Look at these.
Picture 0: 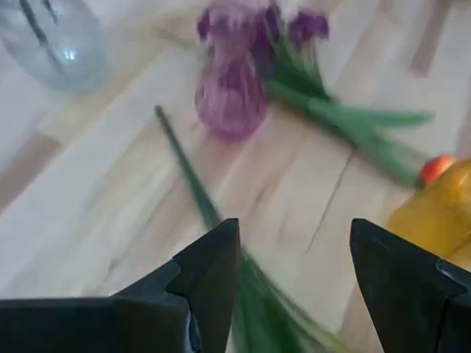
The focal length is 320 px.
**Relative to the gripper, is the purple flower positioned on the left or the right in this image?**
Right

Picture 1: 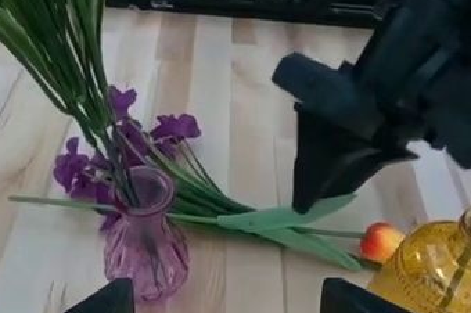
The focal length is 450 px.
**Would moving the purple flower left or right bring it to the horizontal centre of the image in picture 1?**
Right

